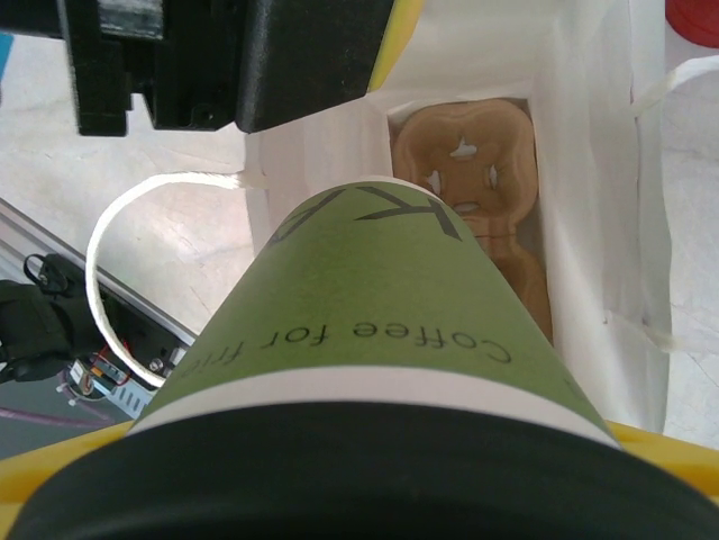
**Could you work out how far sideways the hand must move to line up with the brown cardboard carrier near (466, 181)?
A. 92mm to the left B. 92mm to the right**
B

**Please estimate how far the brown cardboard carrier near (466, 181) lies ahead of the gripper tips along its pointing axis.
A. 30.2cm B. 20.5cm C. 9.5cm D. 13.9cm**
A

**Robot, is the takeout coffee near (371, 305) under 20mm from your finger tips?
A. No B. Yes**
A

